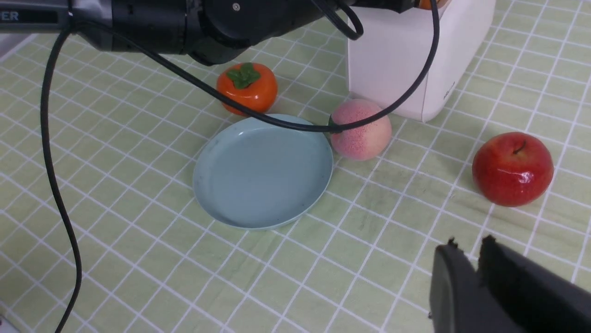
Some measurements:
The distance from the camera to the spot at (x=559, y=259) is 44 cm.
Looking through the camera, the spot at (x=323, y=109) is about 62 cm away.
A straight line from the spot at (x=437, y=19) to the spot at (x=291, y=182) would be 26 cm long.
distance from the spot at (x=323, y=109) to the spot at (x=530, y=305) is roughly 55 cm
